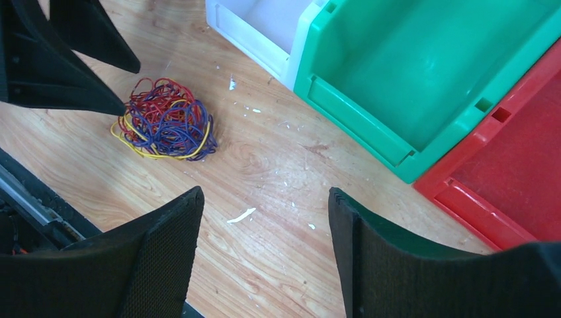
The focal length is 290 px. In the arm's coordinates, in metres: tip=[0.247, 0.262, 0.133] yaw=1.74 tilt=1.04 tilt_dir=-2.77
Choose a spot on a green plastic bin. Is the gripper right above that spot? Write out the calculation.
Green plastic bin: pixel (423, 73)
Where the gripper would land: (314, 196)
Offset right in the image: about 0.097 m
Offset up in the image: about 0.103 m
Image right, in the arm's axes = (cos(yaw), sin(yaw)) = (cos(1.74), sin(1.74)) = (-0.168, 0.986)
Image up, in the arm's axes = (-sin(yaw), cos(yaw)) = (-0.986, -0.168)
Move = offset right * image right + offset up * image up = 0.097 * (-0.168, 0.986) + 0.103 * (-0.986, -0.168) = (-0.118, 0.078) m
Goal = tip + move = (0.247, 0.262) + (-0.118, 0.078) = (0.129, 0.340) m
Distance to move = sqrt((-0.118)^2 + 0.078^2) = 0.141 m
Lined up (within 0.02 m)? 0.141 >= 0.02, so no
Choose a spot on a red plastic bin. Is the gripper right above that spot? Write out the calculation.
Red plastic bin: pixel (515, 165)
Where the gripper would land: (314, 196)
Offset right in the image: about 0.155 m
Offset up in the image: about 0.021 m
Image right, in the arm's axes = (cos(yaw), sin(yaw)) = (cos(1.74), sin(1.74)) = (-0.168, 0.986)
Image up, in the arm's axes = (-sin(yaw), cos(yaw)) = (-0.986, -0.168)
Move = offset right * image right + offset up * image up = 0.155 * (-0.168, 0.986) + 0.021 * (-0.986, -0.168) = (-0.047, 0.149) m
Goal = tip + move = (0.247, 0.262) + (-0.047, 0.149) = (0.200, 0.411) m
Distance to move = sqrt((-0.047)^2 + 0.149^2) = 0.156 m
Lined up (within 0.02 m)? 0.156 >= 0.02, so no
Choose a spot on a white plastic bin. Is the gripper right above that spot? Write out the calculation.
White plastic bin: pixel (251, 33)
Where the gripper would land: (314, 196)
Offset right in the image: about -0.045 m
Offset up in the image: about 0.143 m
Image right, in the arm's axes = (cos(yaw), sin(yaw)) = (cos(1.74), sin(1.74)) = (-0.168, 0.986)
Image up, in the arm's axes = (-sin(yaw), cos(yaw)) = (-0.986, -0.168)
Move = offset right * image right + offset up * image up = -0.045 * (-0.168, 0.986) + 0.143 * (-0.986, -0.168) = (-0.133, -0.068) m
Goal = tip + move = (0.247, 0.262) + (-0.133, -0.068) = (0.114, 0.194) m
Distance to move = sqrt((-0.133)^2 + (-0.068)^2) = 0.149 m
Lined up (within 0.02 m)? 0.149 >= 0.02, so no
